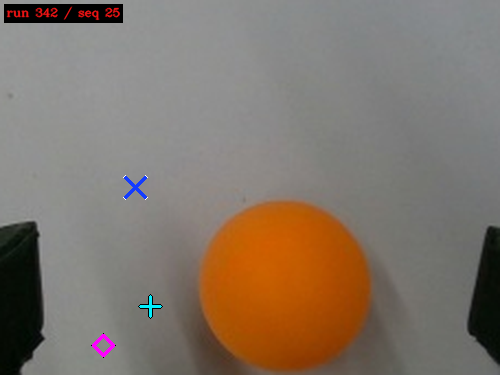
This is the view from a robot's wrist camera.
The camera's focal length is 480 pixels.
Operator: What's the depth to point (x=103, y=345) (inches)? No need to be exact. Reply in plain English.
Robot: The distance between the lens and point (x=103, y=345) is 5 inches.
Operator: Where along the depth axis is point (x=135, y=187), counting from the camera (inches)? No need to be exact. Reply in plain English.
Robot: The camera is separated from point (x=135, y=187) by 6 inches.
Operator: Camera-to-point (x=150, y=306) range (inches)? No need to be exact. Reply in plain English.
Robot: In this image, the depth of point (x=150, y=306) is roughly 5 inches.
